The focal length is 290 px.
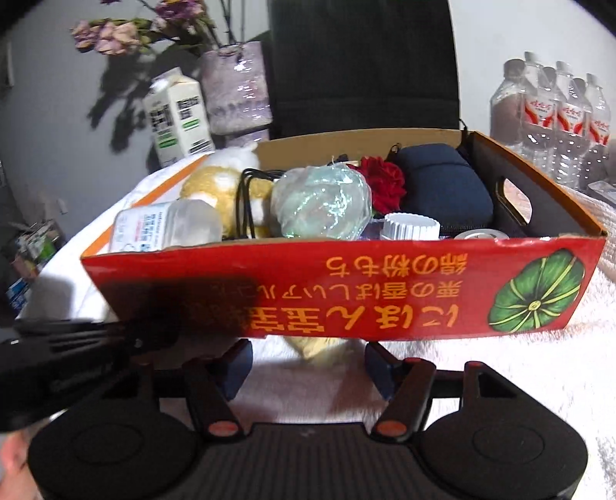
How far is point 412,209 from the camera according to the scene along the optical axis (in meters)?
0.192

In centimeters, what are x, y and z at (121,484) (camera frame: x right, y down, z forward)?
(-3.4, 3.7, 3.3)

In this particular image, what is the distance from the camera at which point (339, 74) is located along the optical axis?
0.989 ft

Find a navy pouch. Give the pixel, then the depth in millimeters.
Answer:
(442, 184), 190 millimeters

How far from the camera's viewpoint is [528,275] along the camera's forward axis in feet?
0.348

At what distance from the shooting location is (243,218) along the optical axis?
7.30 inches

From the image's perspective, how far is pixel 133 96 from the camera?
1.704 ft

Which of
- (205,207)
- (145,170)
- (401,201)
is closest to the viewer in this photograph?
(205,207)

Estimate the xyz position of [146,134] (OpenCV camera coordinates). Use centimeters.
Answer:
(-42.2, -37.3, 58.7)

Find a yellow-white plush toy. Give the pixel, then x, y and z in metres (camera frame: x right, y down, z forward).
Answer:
(228,184), at (-0.059, -0.068, 0.194)

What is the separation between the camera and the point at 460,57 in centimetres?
29.1

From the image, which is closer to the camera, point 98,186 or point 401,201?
point 401,201

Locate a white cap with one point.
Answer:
(412, 226)

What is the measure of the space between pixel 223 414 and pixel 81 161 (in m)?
1.165

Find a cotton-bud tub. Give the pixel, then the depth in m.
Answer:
(165,226), 0.157 m

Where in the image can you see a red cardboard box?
(347, 293)

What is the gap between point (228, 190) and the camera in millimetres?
192

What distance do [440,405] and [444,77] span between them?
343 millimetres

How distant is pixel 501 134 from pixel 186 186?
46.3cm

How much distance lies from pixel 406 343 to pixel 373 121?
0.300m

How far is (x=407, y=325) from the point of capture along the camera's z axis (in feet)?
0.456

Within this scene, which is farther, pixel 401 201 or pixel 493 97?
pixel 493 97

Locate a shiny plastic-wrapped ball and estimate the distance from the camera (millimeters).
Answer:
(323, 204), 150 millimeters
